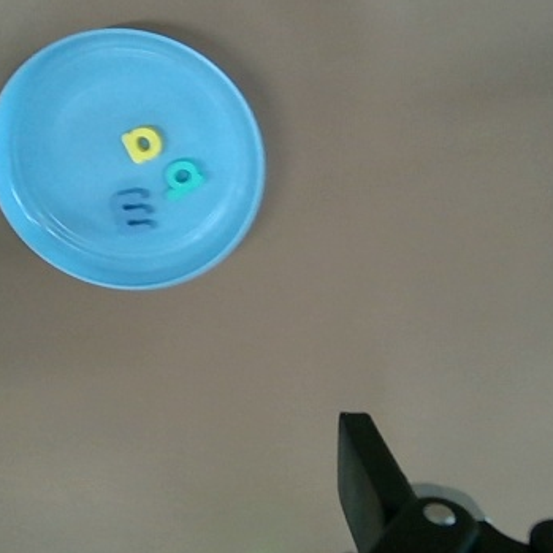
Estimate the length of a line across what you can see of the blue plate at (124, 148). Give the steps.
Actual size ≈ 19.7 cm
Opposite edges: (125, 29), (125, 289)
Size in pixels = 289 − 29 = 260 px
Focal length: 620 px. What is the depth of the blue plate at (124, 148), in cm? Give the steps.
Depth = focal length × actual size ÷ size in pixels = 620 × 19.7 ÷ 260 = 47.0 cm
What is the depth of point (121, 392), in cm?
55.0
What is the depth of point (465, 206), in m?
0.464
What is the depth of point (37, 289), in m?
0.511
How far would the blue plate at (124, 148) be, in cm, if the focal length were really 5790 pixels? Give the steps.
Depth = focal length × actual size ÷ size in pixels = 5790 × 19.7 ÷ 260 = 438.7 cm
